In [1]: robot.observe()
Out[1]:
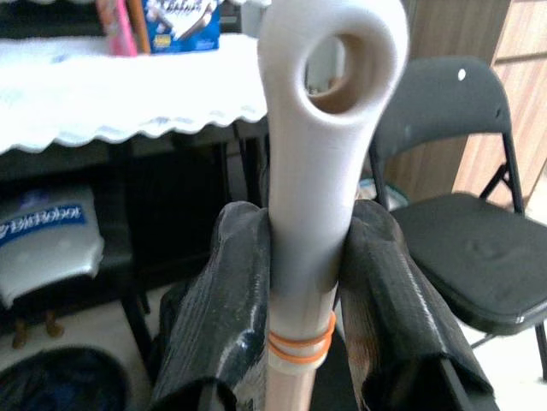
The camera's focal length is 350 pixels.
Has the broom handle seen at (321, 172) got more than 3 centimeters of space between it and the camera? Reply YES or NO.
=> YES
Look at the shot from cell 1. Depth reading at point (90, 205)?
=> 65.4 centimeters
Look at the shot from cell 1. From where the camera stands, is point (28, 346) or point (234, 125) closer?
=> Point (234, 125)
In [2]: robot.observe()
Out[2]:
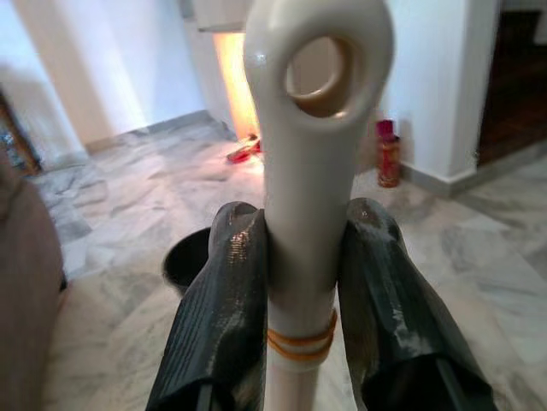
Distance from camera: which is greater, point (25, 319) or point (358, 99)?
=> Point (25, 319)
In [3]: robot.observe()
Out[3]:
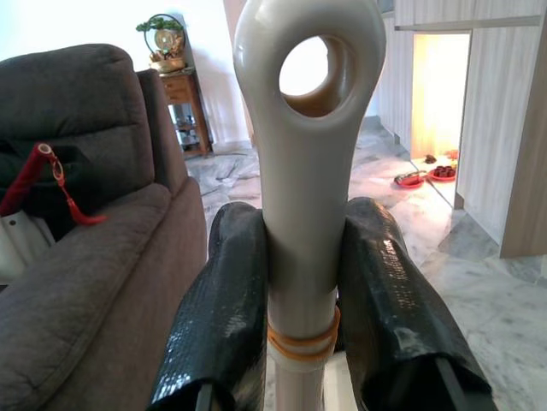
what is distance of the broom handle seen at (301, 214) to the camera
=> 7.7 centimeters
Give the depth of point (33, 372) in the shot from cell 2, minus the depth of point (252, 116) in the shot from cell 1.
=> 21.4 centimeters
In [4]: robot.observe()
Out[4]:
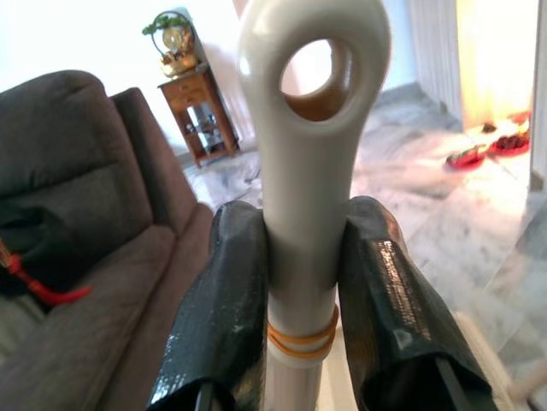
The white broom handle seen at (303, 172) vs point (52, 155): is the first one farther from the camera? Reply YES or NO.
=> NO
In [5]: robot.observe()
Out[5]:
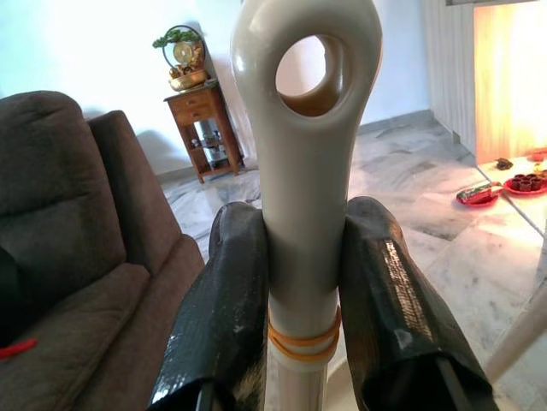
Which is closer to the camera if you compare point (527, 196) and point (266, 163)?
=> Point (266, 163)
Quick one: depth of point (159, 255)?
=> 81.4 centimeters
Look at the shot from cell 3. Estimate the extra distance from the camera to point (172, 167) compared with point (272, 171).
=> 96.1 centimeters
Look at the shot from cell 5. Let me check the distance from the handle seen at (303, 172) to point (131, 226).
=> 78.0 centimeters
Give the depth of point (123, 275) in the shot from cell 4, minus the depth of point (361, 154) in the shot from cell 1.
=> 63.4 centimeters
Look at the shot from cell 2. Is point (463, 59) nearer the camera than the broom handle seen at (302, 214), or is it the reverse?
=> The broom handle seen at (302, 214)
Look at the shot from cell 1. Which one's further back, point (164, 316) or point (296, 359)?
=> Point (164, 316)
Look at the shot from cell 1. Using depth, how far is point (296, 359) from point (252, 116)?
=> 55.2 centimeters
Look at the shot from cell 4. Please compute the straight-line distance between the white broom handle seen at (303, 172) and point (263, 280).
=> 2.3 centimeters
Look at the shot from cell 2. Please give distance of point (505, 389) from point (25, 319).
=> 116.3 centimeters
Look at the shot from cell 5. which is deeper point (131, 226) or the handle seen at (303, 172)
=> Point (131, 226)
